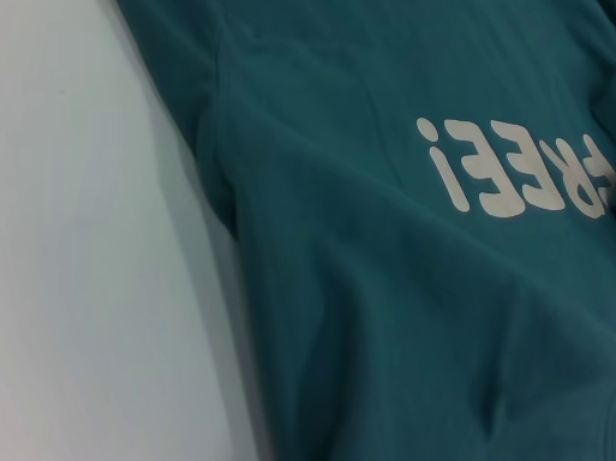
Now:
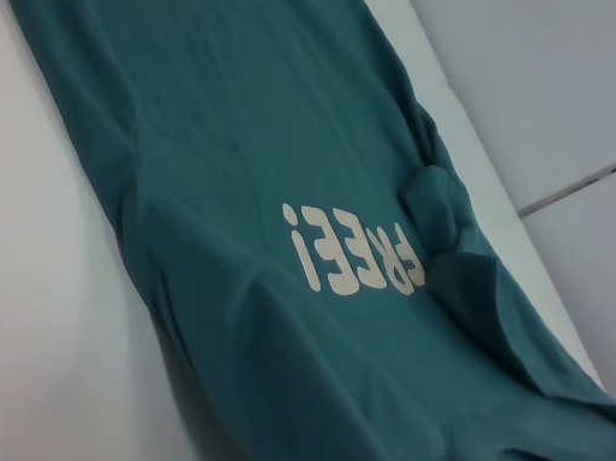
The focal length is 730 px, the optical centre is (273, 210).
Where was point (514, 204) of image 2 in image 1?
out of view
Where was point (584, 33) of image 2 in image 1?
out of view
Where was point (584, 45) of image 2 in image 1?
out of view
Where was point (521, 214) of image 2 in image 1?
out of view
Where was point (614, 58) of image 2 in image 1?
out of view
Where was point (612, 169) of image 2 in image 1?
out of view
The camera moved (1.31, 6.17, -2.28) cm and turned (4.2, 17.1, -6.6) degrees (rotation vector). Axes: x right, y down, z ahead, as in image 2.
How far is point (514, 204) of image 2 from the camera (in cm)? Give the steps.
In image 1: out of view, so can't triangulate
Depth ≈ 91.2 cm
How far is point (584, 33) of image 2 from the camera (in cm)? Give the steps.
In image 1: out of view, so can't triangulate
Depth ≈ 88.7 cm
